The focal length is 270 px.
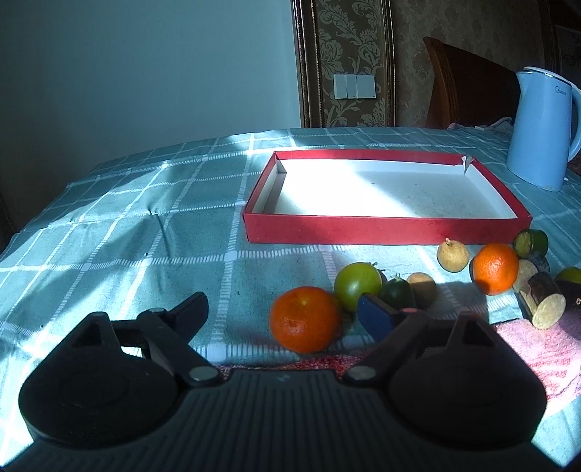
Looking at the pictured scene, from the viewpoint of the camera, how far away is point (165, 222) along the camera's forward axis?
314 millimetres

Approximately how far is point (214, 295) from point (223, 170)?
0.947 feet

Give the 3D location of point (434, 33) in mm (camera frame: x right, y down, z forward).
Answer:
(699, -903, 853)

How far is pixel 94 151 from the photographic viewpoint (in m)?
0.73

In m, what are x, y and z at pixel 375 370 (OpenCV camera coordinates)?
(0.024, 0.037, 0.061)

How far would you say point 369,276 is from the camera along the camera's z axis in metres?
0.17

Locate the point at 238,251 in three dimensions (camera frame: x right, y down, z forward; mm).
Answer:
(-43, 20, 254)

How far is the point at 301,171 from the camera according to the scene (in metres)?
0.40

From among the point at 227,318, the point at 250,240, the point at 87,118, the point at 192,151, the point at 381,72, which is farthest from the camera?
the point at 381,72

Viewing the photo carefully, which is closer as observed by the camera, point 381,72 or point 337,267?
point 337,267

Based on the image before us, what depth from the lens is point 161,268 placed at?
23.8 cm

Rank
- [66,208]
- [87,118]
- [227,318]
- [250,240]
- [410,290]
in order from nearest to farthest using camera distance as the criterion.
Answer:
1. [410,290]
2. [227,318]
3. [250,240]
4. [66,208]
5. [87,118]

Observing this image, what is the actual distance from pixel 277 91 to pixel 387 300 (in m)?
0.82

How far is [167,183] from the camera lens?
1.374 feet

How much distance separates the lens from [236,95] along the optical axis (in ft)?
2.59

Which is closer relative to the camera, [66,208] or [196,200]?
[196,200]

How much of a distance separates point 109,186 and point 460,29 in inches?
63.80

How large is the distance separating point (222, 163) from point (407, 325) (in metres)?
0.45

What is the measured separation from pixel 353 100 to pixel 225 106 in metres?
0.45

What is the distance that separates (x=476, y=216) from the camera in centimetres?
26.8

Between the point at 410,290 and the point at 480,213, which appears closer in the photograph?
the point at 410,290

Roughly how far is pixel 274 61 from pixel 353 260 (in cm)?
77.7

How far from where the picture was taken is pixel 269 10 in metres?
0.66
